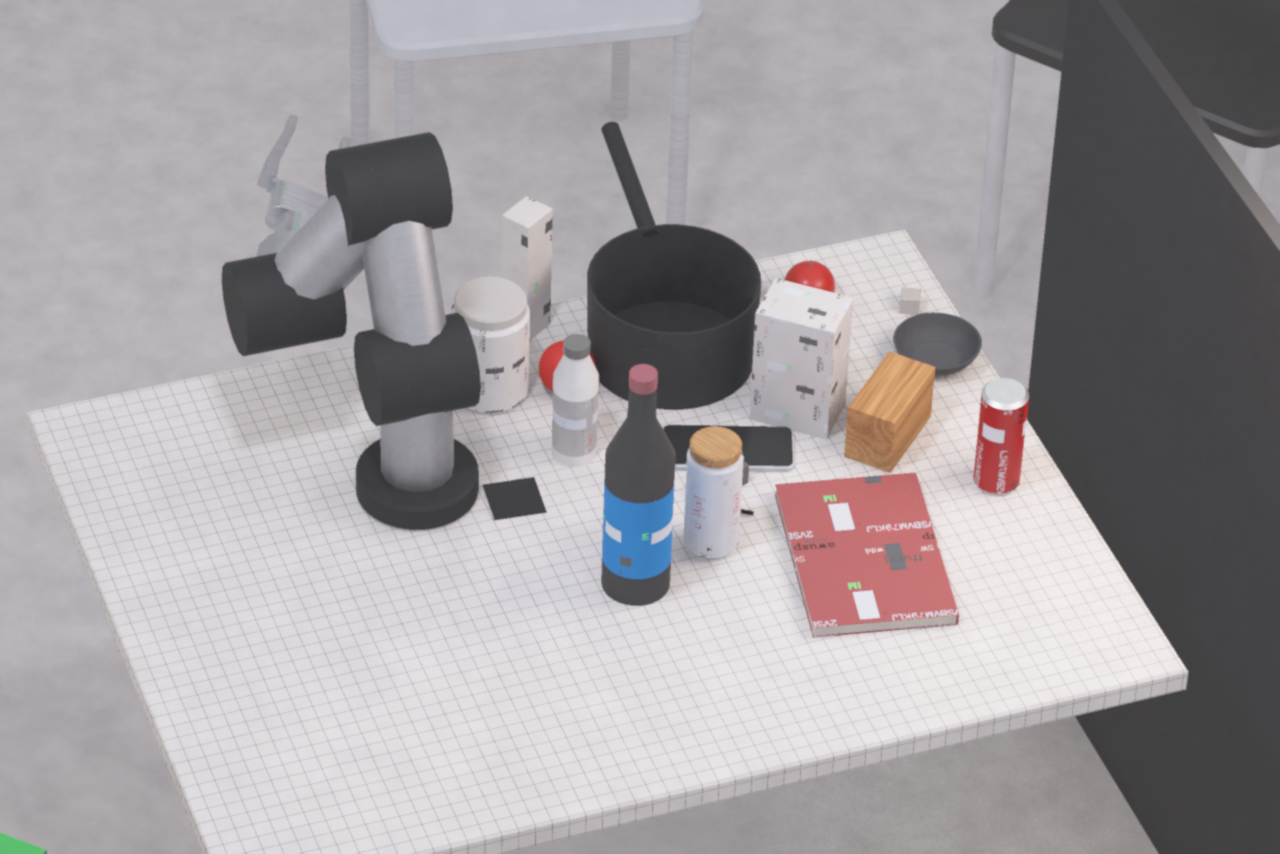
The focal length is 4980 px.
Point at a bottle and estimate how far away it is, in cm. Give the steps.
Pixel: (638, 500)
Opposite edges: (604, 483), (674, 486)
Size in pixels = sqrt((674 - 604)^2 + (486 - 483)^2) = 70 px
Physical size: about 7.6 cm
Distance from the camera = focal length * physical size / size in pixels = 4980 * 7.6 / 70 = 540.7 cm
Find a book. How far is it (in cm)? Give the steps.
Pixel: (865, 555)
Opposite edges: (796, 573), (935, 536)
Size in pixels = sqrt((935 - 796)^2 + (573 - 536)^2) = 144 px
Physical size: about 16.7 cm
Distance from the camera = focal length * physical size / size in pixels = 4980 * 16.7 / 144 = 577.5 cm
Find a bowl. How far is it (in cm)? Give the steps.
Pixel: (938, 341)
Opposite edges: (904, 320), (972, 360)
Size in pixels = sqrt((972 - 904)^2 + (360 - 320)^2) = 79 px
Physical size: about 9.2 cm
Distance from the camera = focal length * physical size / size in pixels = 4980 * 9.2 / 79 = 579.9 cm
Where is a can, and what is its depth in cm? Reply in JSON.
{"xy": [1000, 436], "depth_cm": 553.1}
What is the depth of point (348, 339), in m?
6.819
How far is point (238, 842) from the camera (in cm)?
514.8
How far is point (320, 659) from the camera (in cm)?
535.9
